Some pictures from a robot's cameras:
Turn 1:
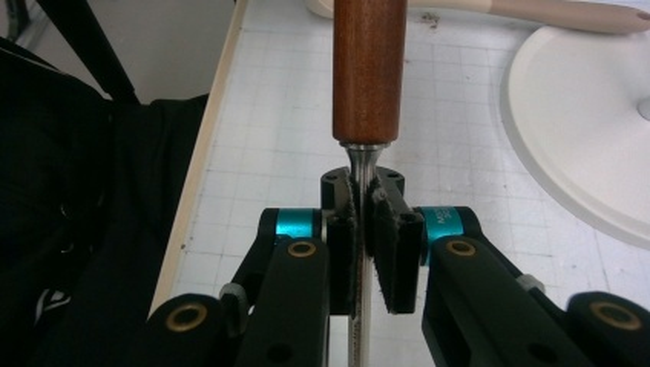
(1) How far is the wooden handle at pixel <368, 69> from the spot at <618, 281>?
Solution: approx. 23.3 cm
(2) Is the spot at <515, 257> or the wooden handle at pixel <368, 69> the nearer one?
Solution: the wooden handle at pixel <368, 69>
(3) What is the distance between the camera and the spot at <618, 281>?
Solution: approx. 20.9 cm
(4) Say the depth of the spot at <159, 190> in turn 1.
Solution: approx. 36.5 cm
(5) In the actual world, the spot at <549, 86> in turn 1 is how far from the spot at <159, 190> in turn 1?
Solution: approx. 38.1 cm
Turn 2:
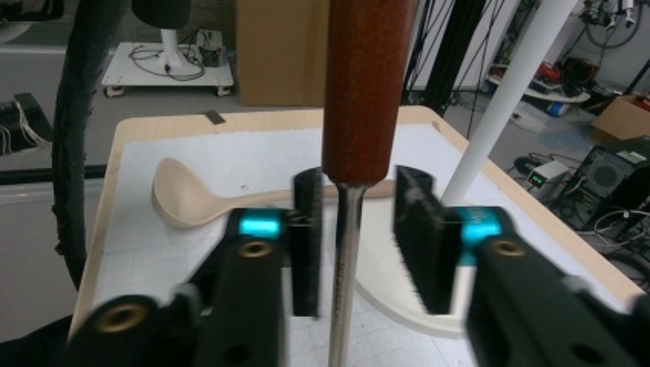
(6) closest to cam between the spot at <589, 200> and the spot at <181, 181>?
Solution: the spot at <181, 181>
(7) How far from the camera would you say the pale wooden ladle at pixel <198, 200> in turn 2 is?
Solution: approx. 36.6 cm
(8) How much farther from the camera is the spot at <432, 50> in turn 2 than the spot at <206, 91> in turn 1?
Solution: 47.0 cm
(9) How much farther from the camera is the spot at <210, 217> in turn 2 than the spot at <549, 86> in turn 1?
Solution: 9.9 cm
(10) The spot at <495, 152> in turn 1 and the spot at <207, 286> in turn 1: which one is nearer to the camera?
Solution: the spot at <207, 286> in turn 1
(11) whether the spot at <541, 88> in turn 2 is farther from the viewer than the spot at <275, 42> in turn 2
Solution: yes
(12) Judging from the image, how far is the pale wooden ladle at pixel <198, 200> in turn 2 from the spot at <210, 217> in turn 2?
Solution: approx. 2.6 cm
